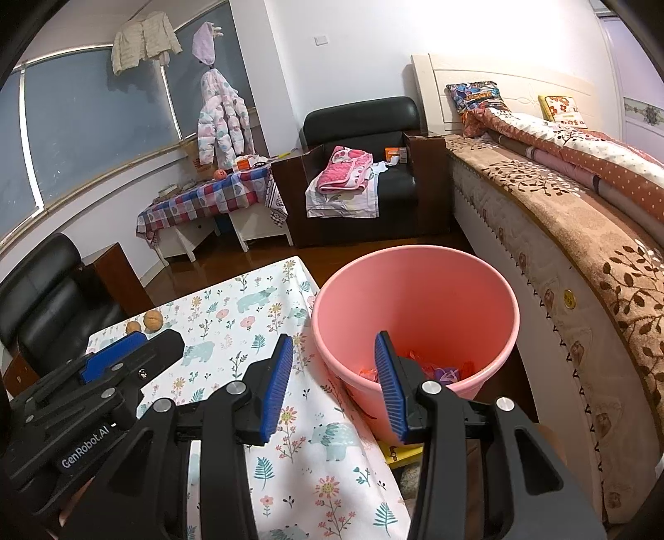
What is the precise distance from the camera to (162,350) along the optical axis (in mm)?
114

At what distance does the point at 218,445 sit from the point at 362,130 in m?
1.77

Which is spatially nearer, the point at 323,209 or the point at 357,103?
the point at 323,209

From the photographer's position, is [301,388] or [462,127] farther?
[462,127]

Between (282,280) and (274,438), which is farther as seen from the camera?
(282,280)

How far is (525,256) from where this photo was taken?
1.703ft

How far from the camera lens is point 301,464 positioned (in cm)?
17.1

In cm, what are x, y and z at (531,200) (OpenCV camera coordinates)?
(47.5, -17.6, 45.8)

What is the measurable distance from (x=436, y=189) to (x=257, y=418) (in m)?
1.31

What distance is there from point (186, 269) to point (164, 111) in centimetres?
163.4

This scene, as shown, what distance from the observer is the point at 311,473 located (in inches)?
6.41

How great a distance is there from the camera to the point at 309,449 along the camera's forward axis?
0.18 metres

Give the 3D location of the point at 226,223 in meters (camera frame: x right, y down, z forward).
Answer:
(-0.938, -0.449, 2.093)

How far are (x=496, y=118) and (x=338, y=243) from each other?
1.14m

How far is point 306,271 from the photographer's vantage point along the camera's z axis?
0.44m

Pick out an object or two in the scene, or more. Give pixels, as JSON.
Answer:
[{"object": "bed", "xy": [581, 232]}]

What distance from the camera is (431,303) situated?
36.1cm

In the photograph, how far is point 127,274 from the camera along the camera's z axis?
3.021ft
